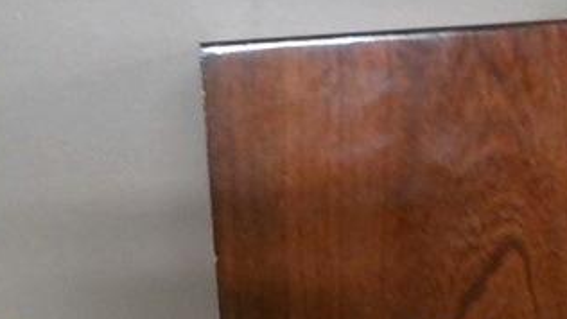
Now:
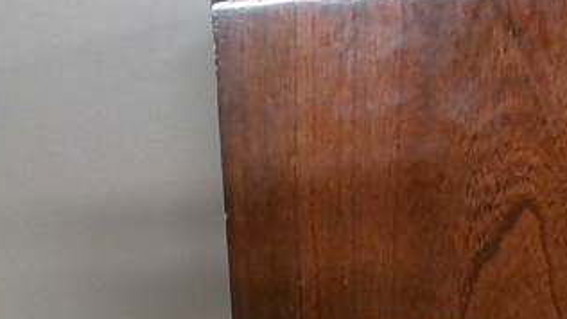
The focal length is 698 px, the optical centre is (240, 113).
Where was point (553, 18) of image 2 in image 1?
[536, 63]
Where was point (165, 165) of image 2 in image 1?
[158, 197]
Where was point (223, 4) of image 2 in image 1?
[211, 49]
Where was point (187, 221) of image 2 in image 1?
[180, 252]
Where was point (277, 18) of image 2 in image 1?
[264, 64]
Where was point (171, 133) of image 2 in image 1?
[164, 165]
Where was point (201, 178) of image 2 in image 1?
[194, 209]
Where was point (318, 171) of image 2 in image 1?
[306, 213]
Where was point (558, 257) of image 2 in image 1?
[544, 296]
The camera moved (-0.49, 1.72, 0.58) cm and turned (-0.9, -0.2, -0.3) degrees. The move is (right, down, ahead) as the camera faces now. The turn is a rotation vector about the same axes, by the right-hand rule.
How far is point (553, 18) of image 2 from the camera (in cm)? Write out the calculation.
Match in image 1: (536, 63)
Lens distortion: small
With the camera's turn undone = (536, 63) rotated by (0.9, 0.2, 0.3) degrees = (540, 53)
Shift in y = 53 - 18 = 35 px
Pixels from centre = 53 - 113 = -60 px
Depth = (focal length · move down - pixels from centre · move ahead) / shift = (698 · 1.72 - (-60) · 0.58) / 35 = (1200.56 - (-34.8)) / 35 = 1235.36 / 35 = 35.3 cm
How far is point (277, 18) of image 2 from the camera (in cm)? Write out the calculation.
Match in image 1: (264, 64)
Lens distortion: small
With the camera's turn undone = (264, 64) rotated by (0.9, 0.2, 0.3) degrees = (267, 53)
Shift in y = 53 - 18 = 35 px
Pixels from centre = 53 - 113 = -60 px
Depth = (focal length · move down - pixels from centre · move ahead) / shift = (698 · 1.72 - (-60) · 0.58) / 35 = (1200.56 - (-34.8)) / 35 = 1235.36 / 35 = 35.3 cm
